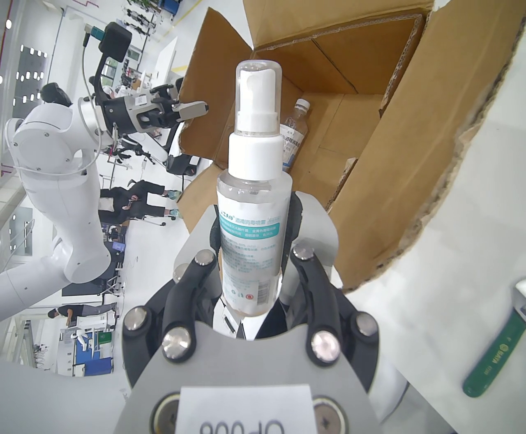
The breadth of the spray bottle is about 3.8 centimeters.
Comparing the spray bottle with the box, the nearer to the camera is the spray bottle.
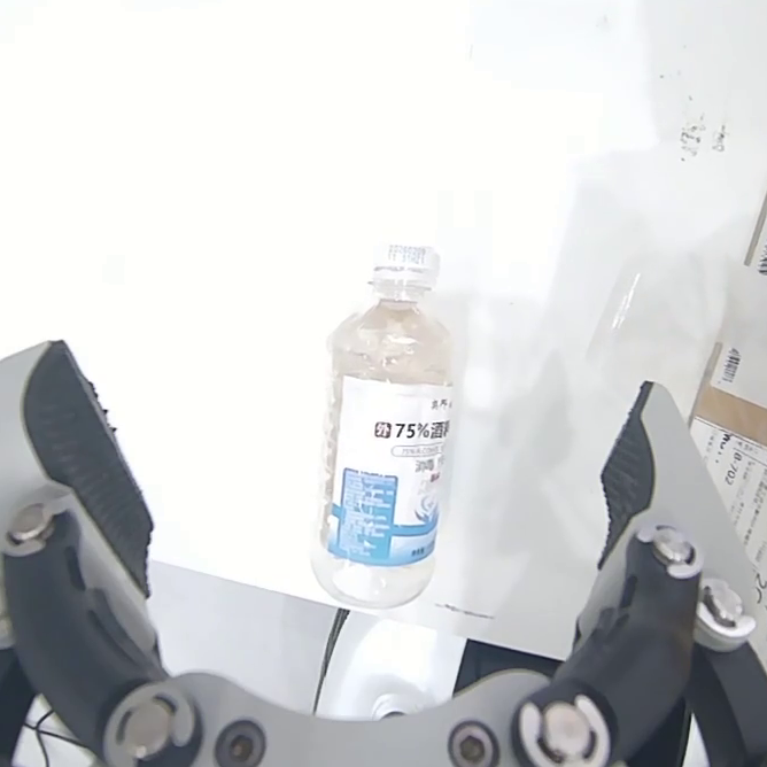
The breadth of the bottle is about 6.1 centimeters.
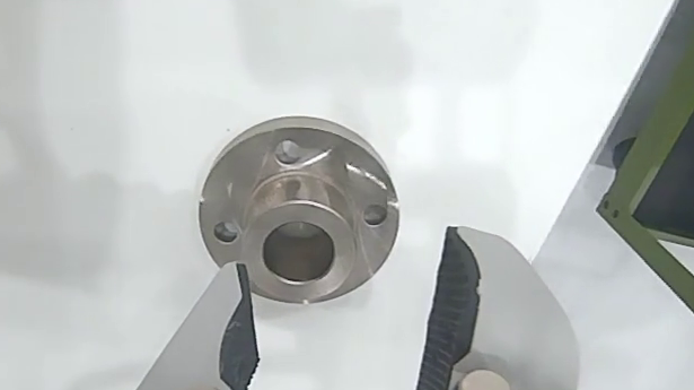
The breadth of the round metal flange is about 5.5 centimeters.
